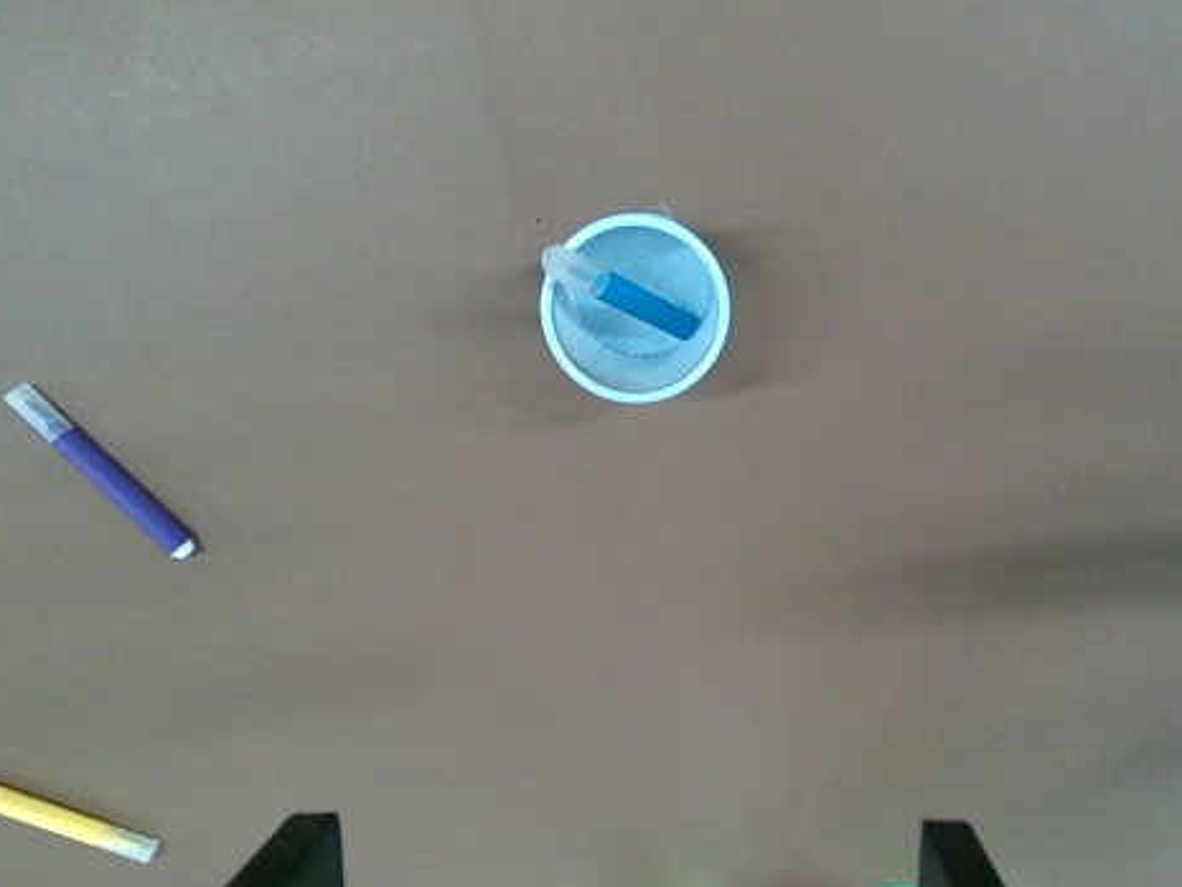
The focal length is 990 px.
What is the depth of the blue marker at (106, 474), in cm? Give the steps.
Physical span ~ 13.5 cm
Edges: (15, 389), (191, 554)
Apparent span = sqrt((191 - 15)**2 + (554 - 389)**2) = 241 px
Distance from the camera = focal length * physical span / apparent span = 990 * 13.5 / 241 = 55.5 cm
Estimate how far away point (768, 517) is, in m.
0.60
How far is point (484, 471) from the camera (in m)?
0.59
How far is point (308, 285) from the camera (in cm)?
55.6
